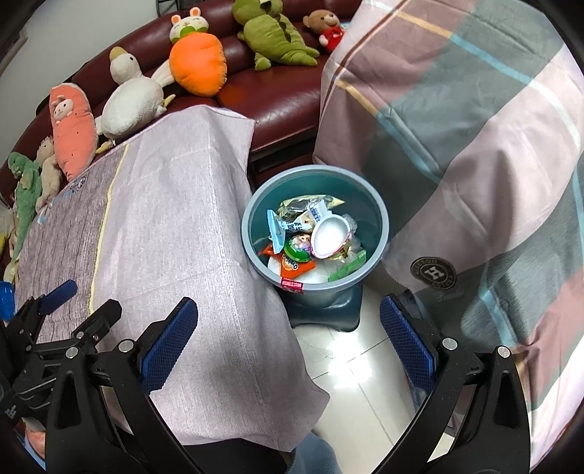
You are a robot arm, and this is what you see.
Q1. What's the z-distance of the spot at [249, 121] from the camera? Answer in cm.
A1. Estimated at 55.9 centimeters.

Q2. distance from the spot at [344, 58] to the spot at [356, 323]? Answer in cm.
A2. 66.7 centimeters or so.

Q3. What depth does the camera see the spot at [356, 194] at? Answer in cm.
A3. 39.3 centimeters.

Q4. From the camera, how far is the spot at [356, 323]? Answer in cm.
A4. 60.3 centimeters.

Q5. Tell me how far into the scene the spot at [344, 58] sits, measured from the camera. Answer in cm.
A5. About 31.8 centimeters.

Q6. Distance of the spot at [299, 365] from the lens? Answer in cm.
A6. Roughly 28.3 centimeters from the viewpoint.

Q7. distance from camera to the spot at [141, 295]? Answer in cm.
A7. 25.0 centimeters.

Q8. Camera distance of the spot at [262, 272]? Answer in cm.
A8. Around 31.2 centimeters.

